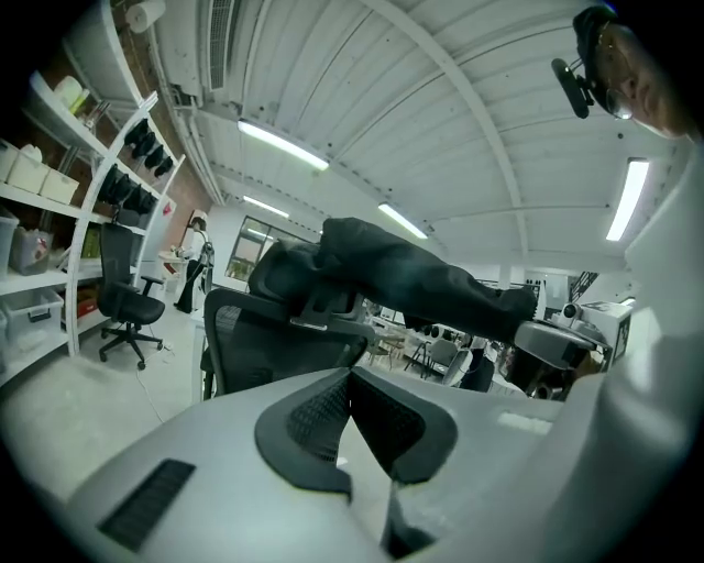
Camera-to-pixel (430,185) range? I need it in m. Answer: 2.11
How far does the camera sit from the chair seen at (254,342)? I need it in m. Answer: 0.41
Looking at this photo, what's the depth of pixel (255,216)? I need it in m. Answer: 4.63
Please report the distance between the lens and pixel (264,306). I need it in m. Answer: 0.38
If I'm looking through this camera, how far away is pixel (389,198)? I need it in m. Answer: 2.81
